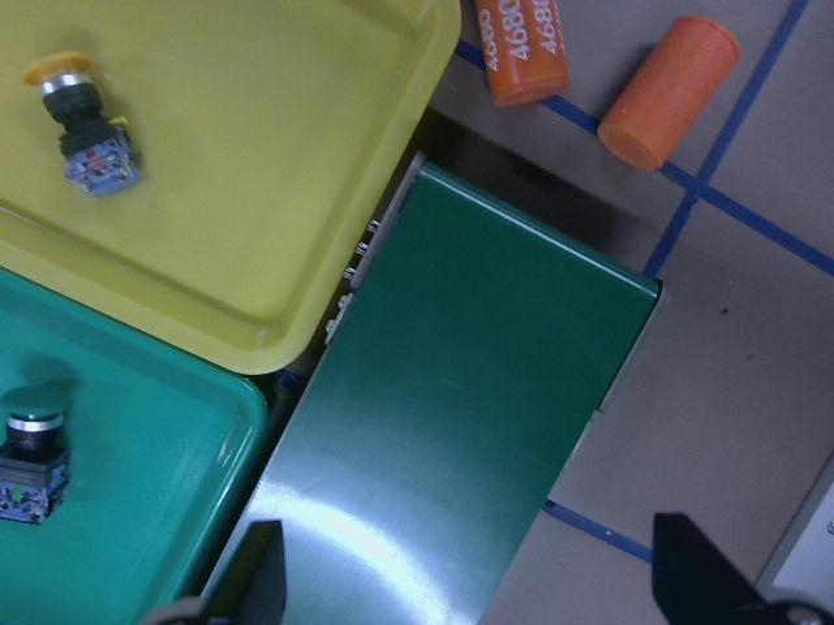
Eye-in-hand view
[request] Which direction, up or down in its own view, must the hand go to point right at the orange cylinder located at <682, 72>?
[reply] In image space, the end effector points at the orange cylinder located at <682, 72> after moving up.
[request] What is the lateral distance, with direction, from the gripper tips to the orange cylinder located at <682, 72>?
[reply] For the fingers to line up with the orange cylinder located at <682, 72>, the hand should shift 139 millimetres to the right.
[request] Still short of the orange cylinder located at <682, 72> after the jaws advance 110 millimetres straight ahead?
[reply] yes
